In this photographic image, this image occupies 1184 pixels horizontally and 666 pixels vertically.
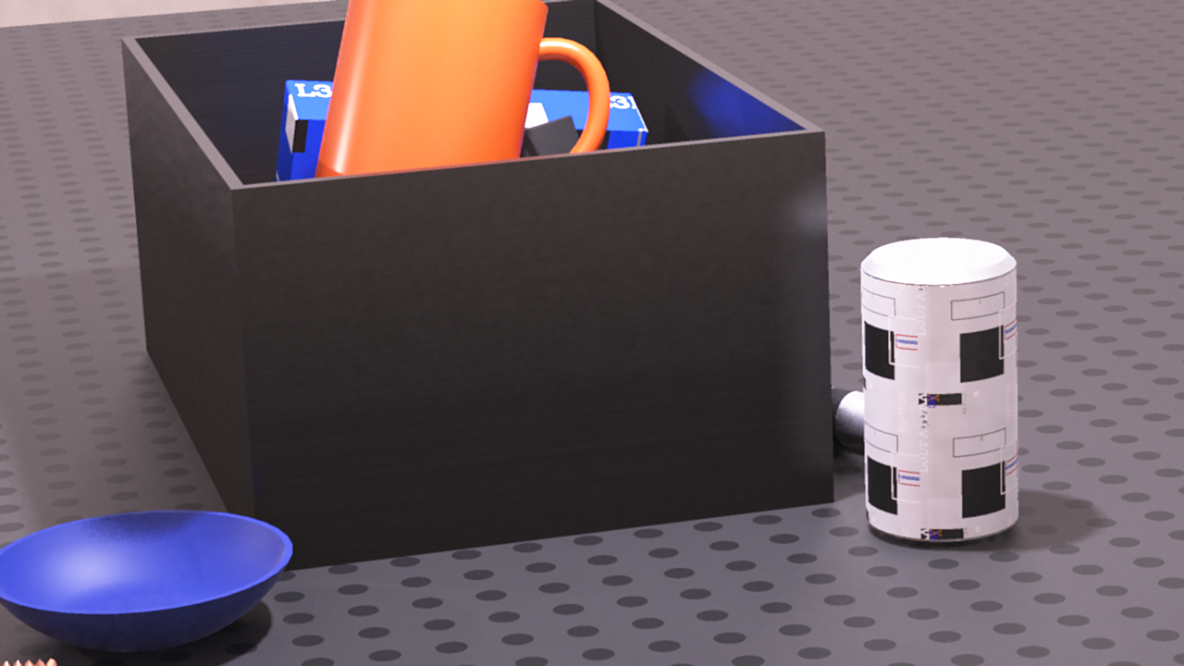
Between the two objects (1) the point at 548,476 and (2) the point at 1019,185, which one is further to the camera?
(2) the point at 1019,185

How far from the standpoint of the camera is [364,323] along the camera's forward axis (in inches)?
55.77

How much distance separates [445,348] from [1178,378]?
1.381 feet

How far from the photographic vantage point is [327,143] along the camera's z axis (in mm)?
1487

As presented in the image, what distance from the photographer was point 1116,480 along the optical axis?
1506 millimetres

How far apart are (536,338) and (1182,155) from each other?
808mm

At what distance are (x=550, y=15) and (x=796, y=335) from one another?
38.3 cm

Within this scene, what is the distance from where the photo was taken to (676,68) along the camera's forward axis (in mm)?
1648

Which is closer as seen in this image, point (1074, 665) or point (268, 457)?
point (1074, 665)

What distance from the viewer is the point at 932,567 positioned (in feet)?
4.612

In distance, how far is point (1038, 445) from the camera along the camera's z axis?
1.561 meters

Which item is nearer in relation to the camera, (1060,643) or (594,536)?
(1060,643)

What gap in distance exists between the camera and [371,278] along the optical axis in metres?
1.412

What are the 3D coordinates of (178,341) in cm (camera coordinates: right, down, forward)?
(-20.2, 0.4, 163.4)

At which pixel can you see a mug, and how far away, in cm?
[444,84], 146.4 cm

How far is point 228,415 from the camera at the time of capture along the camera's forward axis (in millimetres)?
1476

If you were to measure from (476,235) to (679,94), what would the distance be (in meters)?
0.259

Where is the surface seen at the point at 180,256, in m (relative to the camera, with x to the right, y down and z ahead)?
(-0.196, -0.036, 1.588)
